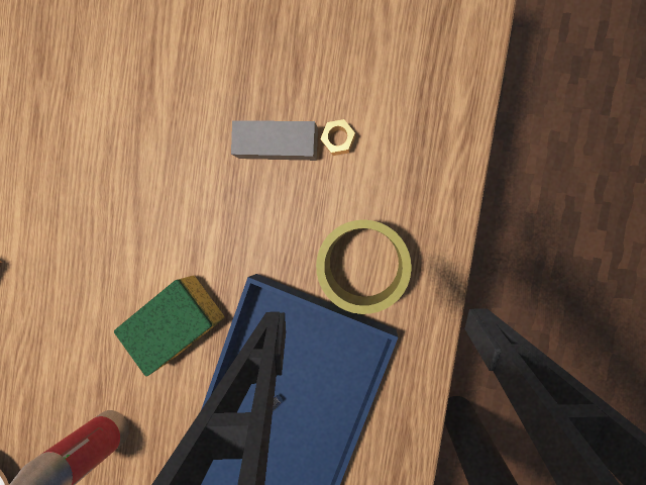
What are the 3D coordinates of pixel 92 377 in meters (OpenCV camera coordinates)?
(-0.291, 0.170, 0.437)

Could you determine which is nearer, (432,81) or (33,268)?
(432,81)

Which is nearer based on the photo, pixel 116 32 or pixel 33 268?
pixel 116 32

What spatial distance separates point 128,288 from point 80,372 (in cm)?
12.9

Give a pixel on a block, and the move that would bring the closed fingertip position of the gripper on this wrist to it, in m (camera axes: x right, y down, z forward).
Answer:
[275,139], offset (-0.070, -0.137, 0.248)

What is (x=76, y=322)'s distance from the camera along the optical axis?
438mm

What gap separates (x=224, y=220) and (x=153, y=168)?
10.9cm

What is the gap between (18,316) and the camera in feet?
1.471

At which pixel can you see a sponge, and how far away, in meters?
(169, 324), 0.378 meters

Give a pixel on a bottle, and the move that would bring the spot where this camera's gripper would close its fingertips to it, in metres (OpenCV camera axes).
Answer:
(77, 453), offset (-0.277, 0.193, 0.240)

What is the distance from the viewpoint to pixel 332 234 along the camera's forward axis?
34.2cm

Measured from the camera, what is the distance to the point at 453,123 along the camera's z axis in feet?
1.209

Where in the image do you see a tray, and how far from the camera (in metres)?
(309, 383), 0.397 metres

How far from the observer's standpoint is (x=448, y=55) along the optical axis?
14.43 inches

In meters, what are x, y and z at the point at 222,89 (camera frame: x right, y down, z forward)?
(-0.116, -0.177, 0.401)

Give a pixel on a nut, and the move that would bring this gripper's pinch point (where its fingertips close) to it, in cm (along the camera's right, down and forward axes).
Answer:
(335, 127), offset (-0.5, -15.1, 25.0)

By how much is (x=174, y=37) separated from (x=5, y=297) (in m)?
0.394

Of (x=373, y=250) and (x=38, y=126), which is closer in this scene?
(x=373, y=250)

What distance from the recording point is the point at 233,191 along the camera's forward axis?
1.324 feet

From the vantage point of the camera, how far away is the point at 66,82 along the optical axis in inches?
16.83

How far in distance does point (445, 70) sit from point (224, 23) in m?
0.254

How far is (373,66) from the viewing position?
37.7 centimetres
